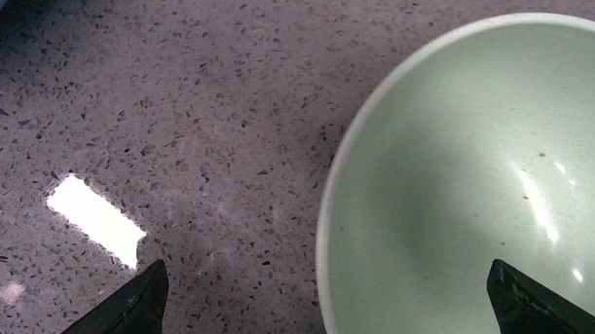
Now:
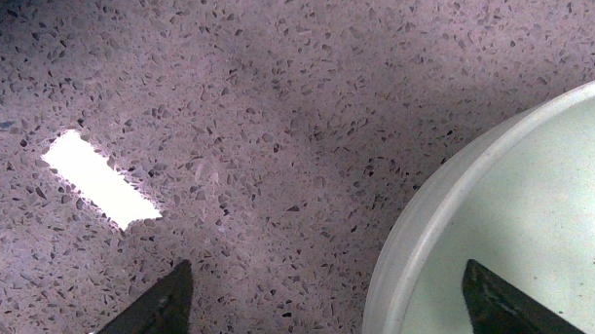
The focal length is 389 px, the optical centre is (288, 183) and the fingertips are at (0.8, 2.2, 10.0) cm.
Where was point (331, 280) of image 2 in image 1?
[301, 231]
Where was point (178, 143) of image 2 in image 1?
[163, 126]
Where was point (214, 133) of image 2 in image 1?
[192, 116]
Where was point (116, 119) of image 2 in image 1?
[111, 111]
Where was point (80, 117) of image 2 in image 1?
[82, 112]
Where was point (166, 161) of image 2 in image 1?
[154, 141]
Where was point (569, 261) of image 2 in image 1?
[502, 198]
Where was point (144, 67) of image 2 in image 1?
[131, 68]
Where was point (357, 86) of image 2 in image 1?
[305, 68]
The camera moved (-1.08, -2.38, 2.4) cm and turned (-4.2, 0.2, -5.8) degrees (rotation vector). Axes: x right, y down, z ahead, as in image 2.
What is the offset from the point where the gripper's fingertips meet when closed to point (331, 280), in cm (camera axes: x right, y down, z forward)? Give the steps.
Same point in image 1: (301, 231)
Lens distortion: small
Corrected for the turn = (301, 231) rotated by (4.2, -0.2, 5.8) degrees = (296, 203)
Parallax in y = 203 − 280 = -77 px
Pixels from centre = 203 − 183 = 20 px
Depth = (focal length × move down − pixels from centre × move ahead) / parallax = (389 × (-2.38) − 20 × 2.4) / (-77) = (-925.82 − 48) / (-77) = -973.82 / (-77) = 12.6 cm
Right of the camera = (x − centre x) × depth / focal length = (331 − 288) × 12.6 / 389 = 1.4 cm
Down from the camera = (y − centre y) × depth / focal length = (280 − 183) × 12.6 / 389 = 3.1 cm
From the fingertips = (right, down, depth) − fingertips = (1.4, 3.1, 12.6) − (0.8, 2.2, 10.0) = (0.6, 0.9, 2.6) cm
Between the fingers? no
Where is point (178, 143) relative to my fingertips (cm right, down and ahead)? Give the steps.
Same point in image 1: (163, 126)
Lens distortion: small
Corrected for the turn = (163, 126) rotated by (4.2, -0.2, 5.8) degrees = (168, 84)
Parallax in y = 84 − 143 = -59 px
Pixels from centre = 84 − 183 = -99 px
Depth = (focal length × move down − pixels from centre × move ahead) / parallax = (389 × (-2.38) − (-99) × 2.4) / (-59) = (-925.82 − (-237.6)) / (-59) = -688.22 / (-59) = 11.7 cm
Right of the camera = (x − centre x) × depth / focal length = (178 − 288) × 11.7 / 389 = -3.3 cm
Down from the camera = (y − centre y) × depth / focal length = (143 − 183) × 11.7 / 389 = -1.2 cm
From the fingertips = (right, down, depth) − fingertips = (-3.3, -1.2, 11.7) − (0.8, 2.2, 10.0) = (-4.1, -3.4, 1.7) cm
Between the fingers? no
